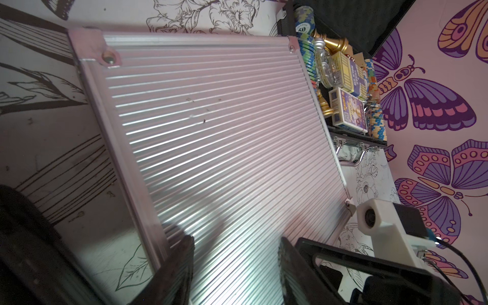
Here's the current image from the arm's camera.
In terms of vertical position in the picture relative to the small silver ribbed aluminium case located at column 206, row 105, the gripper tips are further down.
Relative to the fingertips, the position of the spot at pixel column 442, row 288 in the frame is lower.
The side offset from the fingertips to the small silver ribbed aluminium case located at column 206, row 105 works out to 2.2 cm to the left.
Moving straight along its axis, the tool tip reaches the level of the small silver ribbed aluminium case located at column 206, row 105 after 5.9 cm.
